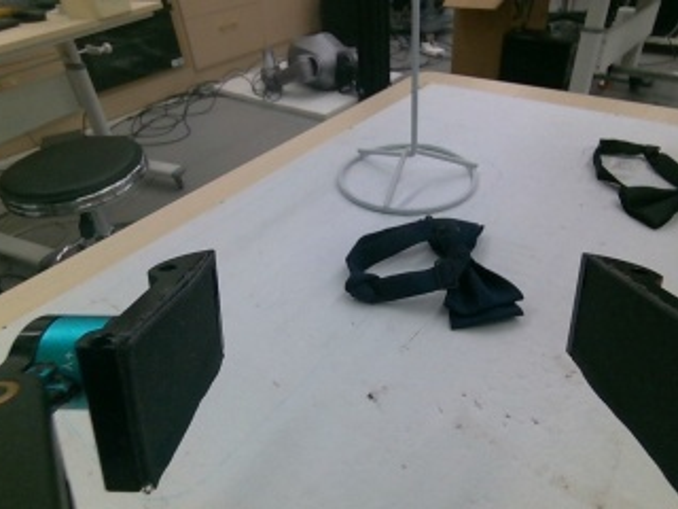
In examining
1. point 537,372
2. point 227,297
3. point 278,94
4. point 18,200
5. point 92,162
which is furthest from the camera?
point 278,94

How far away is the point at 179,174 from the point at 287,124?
2.166ft

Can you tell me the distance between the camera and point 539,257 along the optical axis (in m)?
0.345

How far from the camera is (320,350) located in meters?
0.292

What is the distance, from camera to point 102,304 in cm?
34.2

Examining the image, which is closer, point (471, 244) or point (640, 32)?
point (471, 244)

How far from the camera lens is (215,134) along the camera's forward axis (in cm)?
220.3

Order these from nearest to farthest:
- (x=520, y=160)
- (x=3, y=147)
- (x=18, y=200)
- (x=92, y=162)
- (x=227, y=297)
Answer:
(x=227, y=297) < (x=520, y=160) < (x=18, y=200) < (x=92, y=162) < (x=3, y=147)

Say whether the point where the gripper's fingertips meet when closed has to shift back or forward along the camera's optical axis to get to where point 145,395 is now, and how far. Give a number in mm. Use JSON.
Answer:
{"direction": "back", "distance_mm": 46}

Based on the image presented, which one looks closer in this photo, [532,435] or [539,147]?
[532,435]

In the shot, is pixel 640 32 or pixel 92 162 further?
pixel 640 32

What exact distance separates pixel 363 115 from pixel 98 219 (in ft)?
2.734

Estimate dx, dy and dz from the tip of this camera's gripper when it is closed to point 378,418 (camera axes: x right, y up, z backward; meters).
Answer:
(0.009, -0.082, -0.137)

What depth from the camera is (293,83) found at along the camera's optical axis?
8.225 ft

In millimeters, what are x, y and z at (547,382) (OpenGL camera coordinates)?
(120, -73, -259)

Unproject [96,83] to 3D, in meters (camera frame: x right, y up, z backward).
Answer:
(-1.226, 0.863, -2.342)

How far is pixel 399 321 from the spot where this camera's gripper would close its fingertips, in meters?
0.198

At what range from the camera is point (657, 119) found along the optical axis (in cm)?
56.2

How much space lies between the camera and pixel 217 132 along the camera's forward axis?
2.217m

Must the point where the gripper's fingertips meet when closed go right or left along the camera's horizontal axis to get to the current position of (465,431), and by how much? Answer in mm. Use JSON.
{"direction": "right", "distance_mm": 54}

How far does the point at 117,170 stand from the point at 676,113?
40.94 inches

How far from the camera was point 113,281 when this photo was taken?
1.195ft

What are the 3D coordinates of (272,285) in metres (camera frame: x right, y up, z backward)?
(-0.049, -0.023, -0.345)

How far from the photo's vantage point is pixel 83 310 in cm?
33.9

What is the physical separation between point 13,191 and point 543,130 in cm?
104.2

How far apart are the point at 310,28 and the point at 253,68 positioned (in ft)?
1.956

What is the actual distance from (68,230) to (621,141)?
175.2cm
